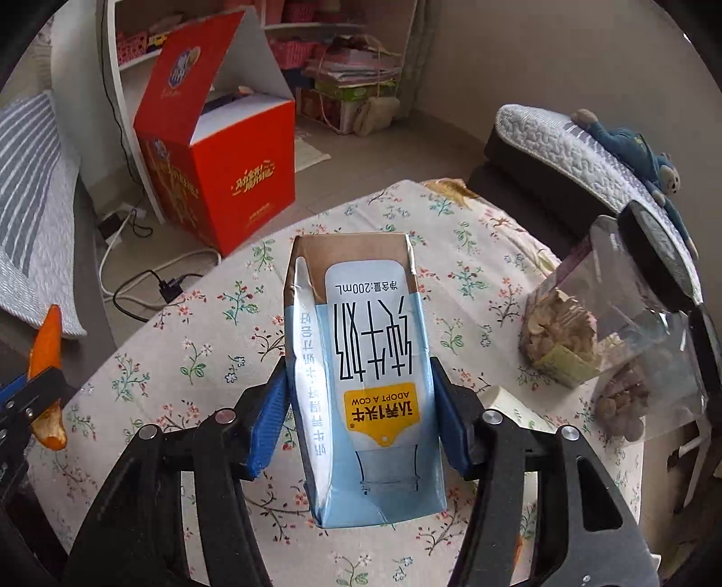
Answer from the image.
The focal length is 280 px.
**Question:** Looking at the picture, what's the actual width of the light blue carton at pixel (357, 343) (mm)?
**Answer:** about 51 mm

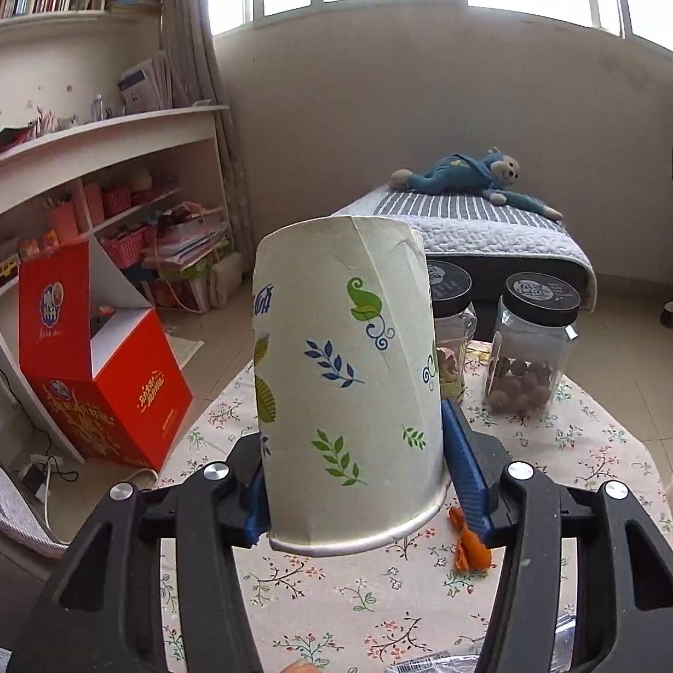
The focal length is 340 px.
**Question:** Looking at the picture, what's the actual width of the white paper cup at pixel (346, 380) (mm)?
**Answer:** about 51 mm

